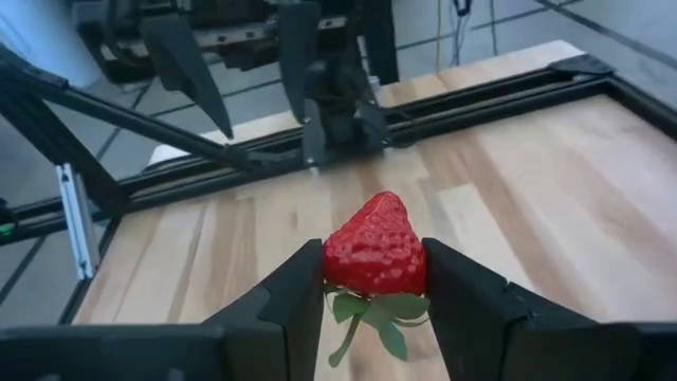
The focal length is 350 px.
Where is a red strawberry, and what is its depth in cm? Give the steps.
Position in the image: (374, 255)
Endpoints: (324, 245), (420, 243)
Span in the image = √((420 - 324)² + (245 - 243)²) = 96 px
Real span ≈ 2.7 cm
Distance = focal length · real span / span in the image = 350 · 2.7 / 96 = 9.8 cm
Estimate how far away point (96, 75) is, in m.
3.58
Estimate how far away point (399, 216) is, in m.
0.10
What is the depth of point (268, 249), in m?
0.41
